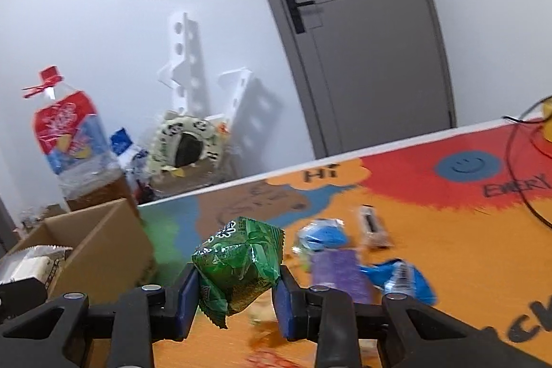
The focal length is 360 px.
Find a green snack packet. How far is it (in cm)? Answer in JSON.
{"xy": [239, 264], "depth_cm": 12.8}
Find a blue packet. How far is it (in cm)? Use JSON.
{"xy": [323, 235], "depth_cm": 33.9}
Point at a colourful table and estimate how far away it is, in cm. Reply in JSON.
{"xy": [464, 254], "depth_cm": 27.2}
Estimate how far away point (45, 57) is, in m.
2.025
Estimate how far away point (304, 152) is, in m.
2.032
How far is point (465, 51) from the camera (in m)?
1.339
